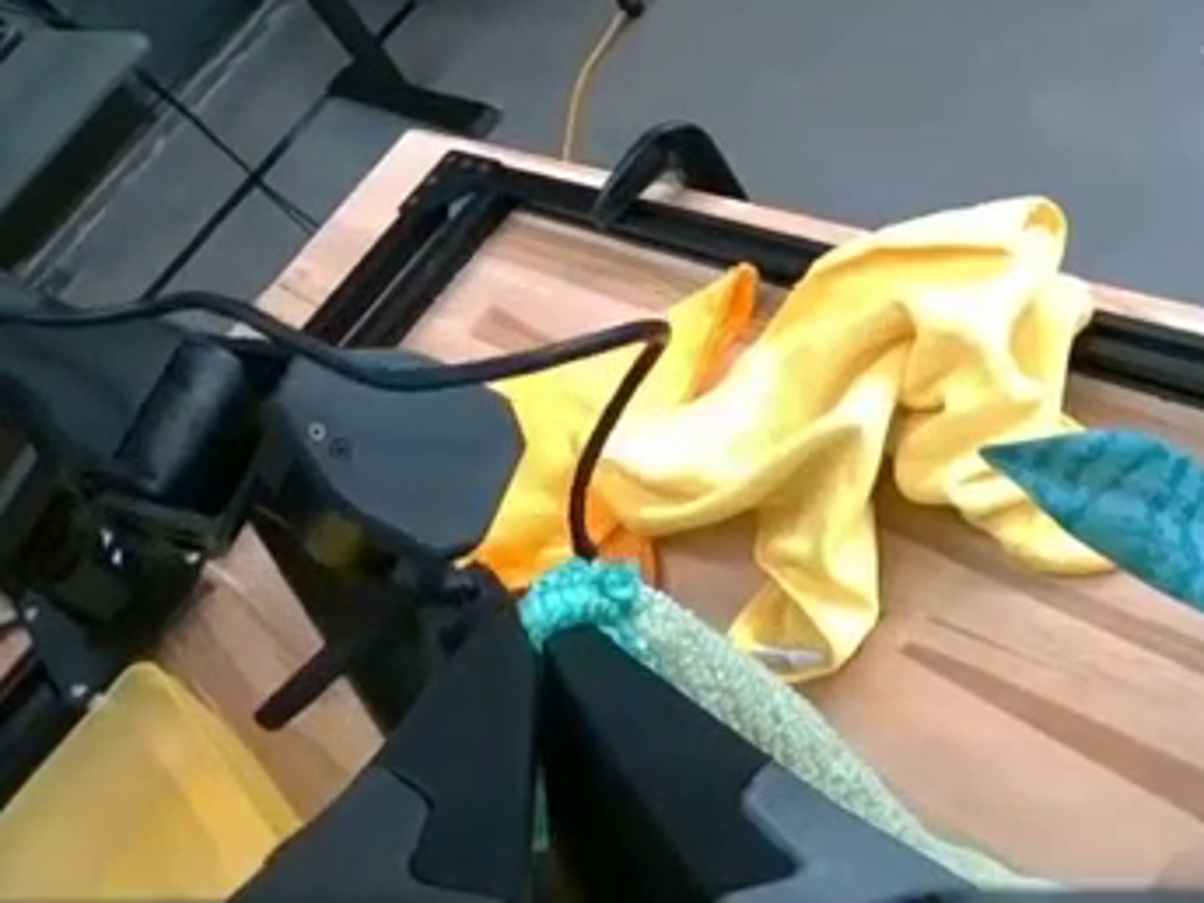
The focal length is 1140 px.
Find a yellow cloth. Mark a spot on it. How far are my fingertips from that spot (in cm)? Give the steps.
Where the fingertips would meet: at (548, 669), depth ≈ 10.9 cm
Yellow cloth: at (925, 327), depth ≈ 44.2 cm
Forward = object depth - fingertip depth = 44.2 - 10.9 = 33.3 cm
Right of the fingertips ≈ 18.0 cm
Down from the fingertips ≈ -7.7 cm
Distance = sqrt(forward^2 + right^2 + down^2) = sqrt(33.3^2 + 18.0^2 + (-7.7)^2) = 38.6 cm
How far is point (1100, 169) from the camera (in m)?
1.60
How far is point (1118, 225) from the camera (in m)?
1.53
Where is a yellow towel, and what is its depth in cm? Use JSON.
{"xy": [561, 397], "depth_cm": 59.7}
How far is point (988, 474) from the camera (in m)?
0.43
